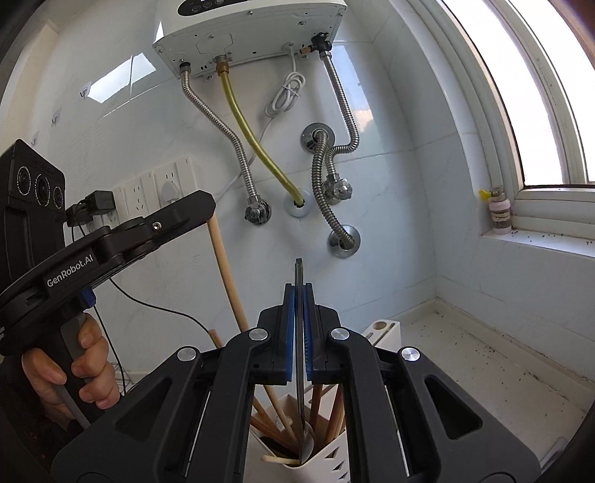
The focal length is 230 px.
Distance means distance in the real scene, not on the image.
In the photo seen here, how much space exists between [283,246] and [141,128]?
0.413 meters

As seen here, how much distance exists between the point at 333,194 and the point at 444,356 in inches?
15.04

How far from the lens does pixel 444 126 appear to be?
324mm

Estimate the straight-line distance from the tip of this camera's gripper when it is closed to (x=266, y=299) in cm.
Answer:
34.2

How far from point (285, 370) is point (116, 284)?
555 millimetres

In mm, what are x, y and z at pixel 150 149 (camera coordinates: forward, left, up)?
(387, 308, 182)

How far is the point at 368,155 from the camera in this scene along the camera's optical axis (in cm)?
43.5

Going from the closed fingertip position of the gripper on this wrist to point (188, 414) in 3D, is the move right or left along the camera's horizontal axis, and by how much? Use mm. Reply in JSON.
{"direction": "left", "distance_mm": 33}

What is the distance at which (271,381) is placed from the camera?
6.6 cm

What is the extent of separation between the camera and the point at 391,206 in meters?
0.453

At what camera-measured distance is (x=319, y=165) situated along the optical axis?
1.140ft

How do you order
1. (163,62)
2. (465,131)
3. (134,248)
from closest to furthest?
(134,248) < (465,131) < (163,62)

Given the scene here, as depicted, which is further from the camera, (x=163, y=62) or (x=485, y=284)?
(x=163, y=62)

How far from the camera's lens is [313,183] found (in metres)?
0.351

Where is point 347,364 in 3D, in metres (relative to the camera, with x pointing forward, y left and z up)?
(0.065, -0.017, -0.043)

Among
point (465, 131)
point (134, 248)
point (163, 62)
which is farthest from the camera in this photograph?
point (163, 62)

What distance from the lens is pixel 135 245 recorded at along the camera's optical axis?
0.293 ft

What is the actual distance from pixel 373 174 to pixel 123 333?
72.2 cm

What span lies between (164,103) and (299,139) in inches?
12.34

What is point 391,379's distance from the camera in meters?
0.063

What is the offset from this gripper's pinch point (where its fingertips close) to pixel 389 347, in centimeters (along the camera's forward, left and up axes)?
(11.8, -11.7, -10.6)

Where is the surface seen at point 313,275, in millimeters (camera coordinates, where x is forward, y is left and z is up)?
(456, -35, -82)

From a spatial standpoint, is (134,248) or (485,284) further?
(485,284)

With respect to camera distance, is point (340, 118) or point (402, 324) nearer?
point (340, 118)

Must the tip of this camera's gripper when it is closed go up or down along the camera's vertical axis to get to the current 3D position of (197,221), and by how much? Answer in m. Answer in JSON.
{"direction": "up", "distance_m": 0.045}

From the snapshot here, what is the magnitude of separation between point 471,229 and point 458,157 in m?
0.137

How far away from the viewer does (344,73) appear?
407mm
